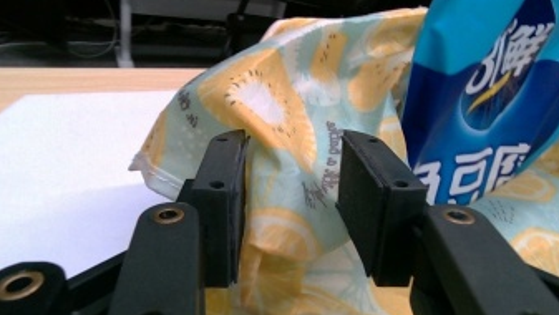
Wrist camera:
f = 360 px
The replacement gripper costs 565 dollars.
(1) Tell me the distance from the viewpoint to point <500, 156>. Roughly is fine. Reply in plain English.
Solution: 199 millimeters or so.
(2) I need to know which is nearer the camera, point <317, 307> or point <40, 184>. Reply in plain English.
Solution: Going with point <317, 307>.
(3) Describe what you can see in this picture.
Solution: Two black gripper fingers are in front of a pale blue-green bag printed with yellow and orange fruit. A shiny blue packet with white Chinese characters is on the right. There is a white surface on the left, and the background is dark.
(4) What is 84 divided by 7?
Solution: 12
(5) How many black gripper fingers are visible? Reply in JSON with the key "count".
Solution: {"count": 2}
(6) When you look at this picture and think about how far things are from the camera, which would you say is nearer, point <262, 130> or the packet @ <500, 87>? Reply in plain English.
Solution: Point <262, 130> is the nearer one.
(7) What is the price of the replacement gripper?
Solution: 565 dollars
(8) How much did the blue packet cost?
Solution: Can't tell from the photo.
